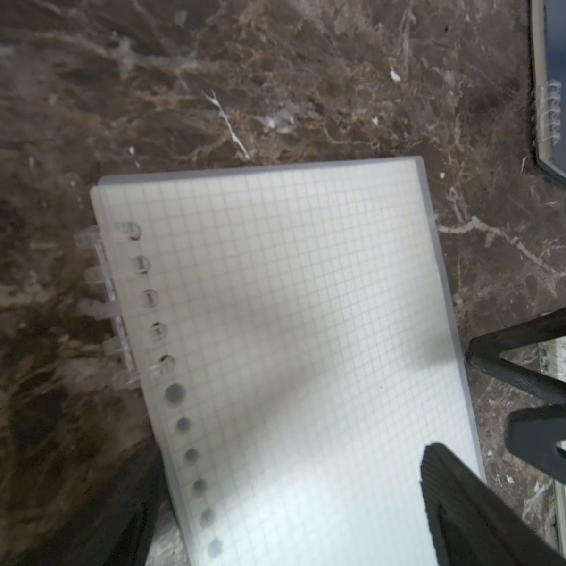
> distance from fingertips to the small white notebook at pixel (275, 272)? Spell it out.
six centimetres
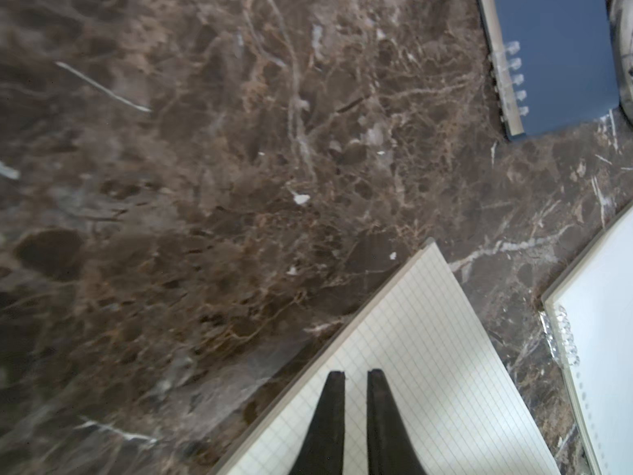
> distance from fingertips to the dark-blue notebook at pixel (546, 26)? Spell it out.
twenty-five centimetres
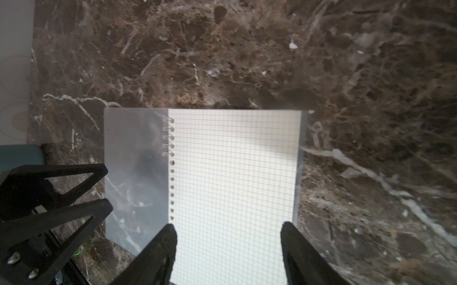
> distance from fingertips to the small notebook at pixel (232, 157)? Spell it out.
eight centimetres
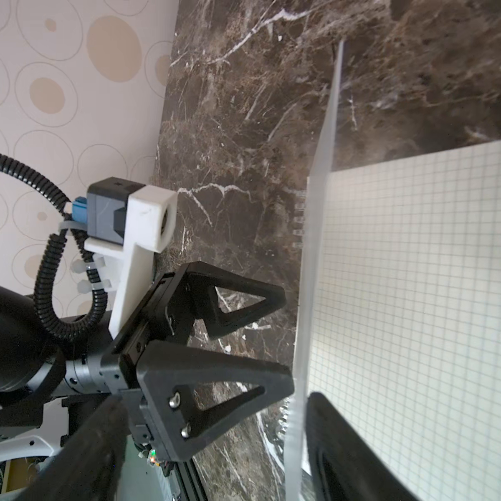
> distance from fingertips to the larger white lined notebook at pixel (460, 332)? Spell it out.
thirteen centimetres
